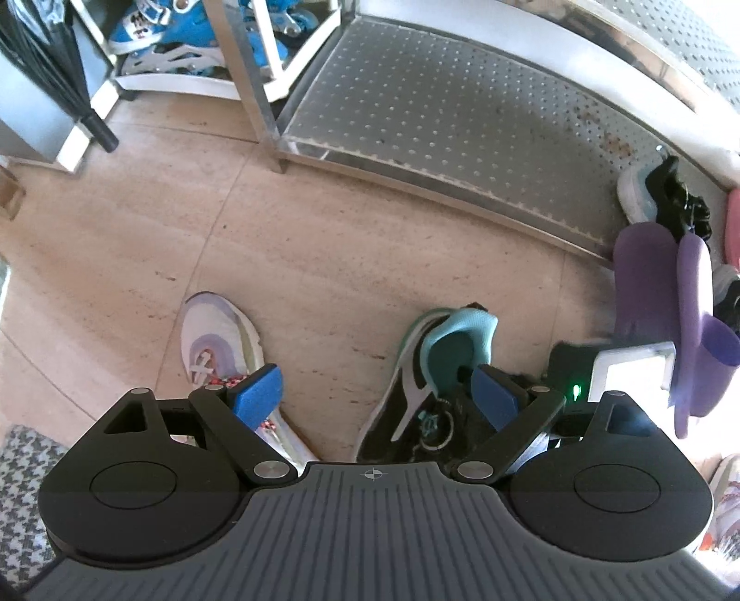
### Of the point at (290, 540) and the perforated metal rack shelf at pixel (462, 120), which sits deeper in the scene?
the perforated metal rack shelf at pixel (462, 120)

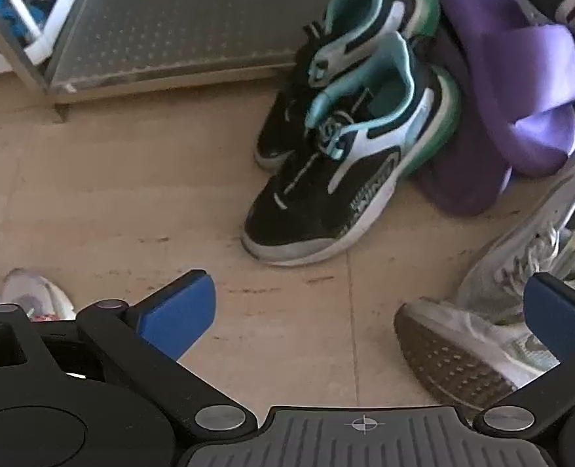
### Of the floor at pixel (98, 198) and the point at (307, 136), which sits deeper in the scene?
the floor at pixel (98, 198)

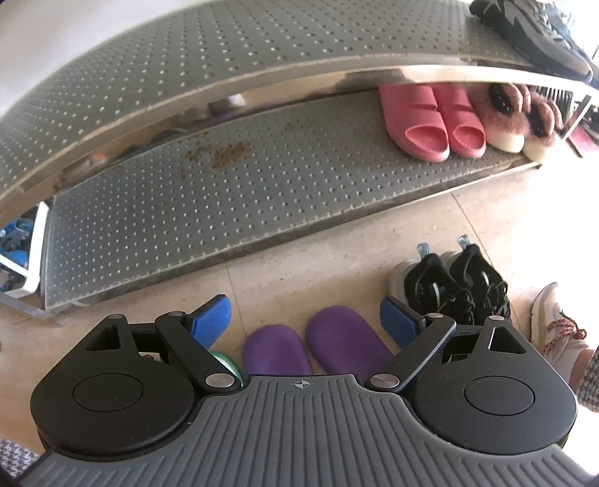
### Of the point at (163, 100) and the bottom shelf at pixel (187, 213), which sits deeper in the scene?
the bottom shelf at pixel (187, 213)

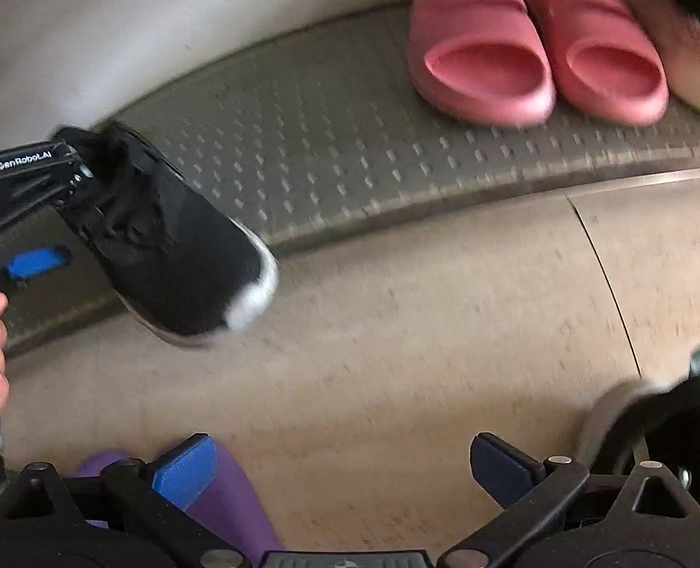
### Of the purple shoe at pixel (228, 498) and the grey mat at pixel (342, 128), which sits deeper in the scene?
the grey mat

